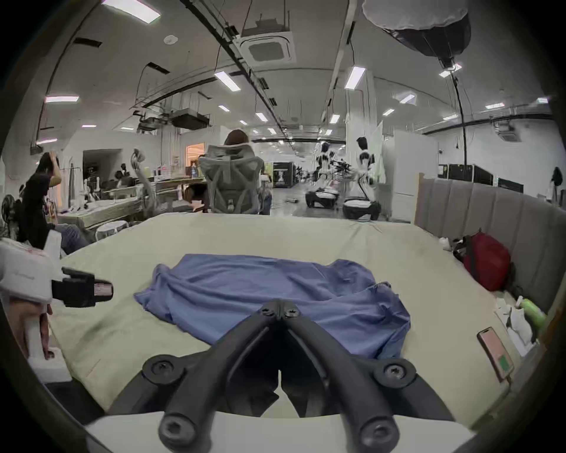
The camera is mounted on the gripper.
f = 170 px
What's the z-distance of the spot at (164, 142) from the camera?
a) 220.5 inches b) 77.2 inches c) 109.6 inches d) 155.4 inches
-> a) 220.5 inches
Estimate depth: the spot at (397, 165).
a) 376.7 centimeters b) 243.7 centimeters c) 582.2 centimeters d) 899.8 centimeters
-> b) 243.7 centimeters
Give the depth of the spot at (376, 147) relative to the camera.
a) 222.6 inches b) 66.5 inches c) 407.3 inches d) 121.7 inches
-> d) 121.7 inches
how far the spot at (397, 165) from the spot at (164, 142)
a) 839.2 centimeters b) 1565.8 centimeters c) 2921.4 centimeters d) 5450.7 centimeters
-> a) 839.2 centimeters
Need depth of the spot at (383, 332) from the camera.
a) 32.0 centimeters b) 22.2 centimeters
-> b) 22.2 centimeters
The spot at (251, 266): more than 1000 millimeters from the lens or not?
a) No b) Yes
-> a) No
